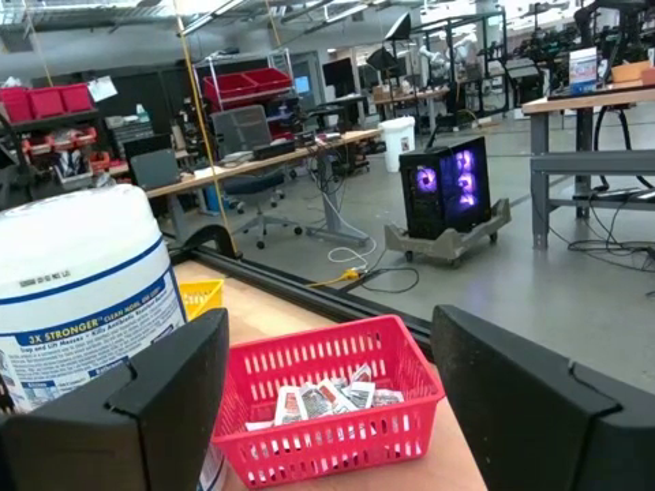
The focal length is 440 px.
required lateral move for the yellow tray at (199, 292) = left
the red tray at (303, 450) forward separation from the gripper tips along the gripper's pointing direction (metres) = 0.12
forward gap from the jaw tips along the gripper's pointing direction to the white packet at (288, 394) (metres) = 0.19
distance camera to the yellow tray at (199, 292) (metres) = 0.54
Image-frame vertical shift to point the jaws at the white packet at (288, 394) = down
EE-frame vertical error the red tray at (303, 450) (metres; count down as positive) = 0.17
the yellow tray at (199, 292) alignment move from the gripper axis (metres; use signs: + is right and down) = -0.11, 0.18
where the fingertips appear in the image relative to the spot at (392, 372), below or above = above
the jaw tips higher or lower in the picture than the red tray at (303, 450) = higher
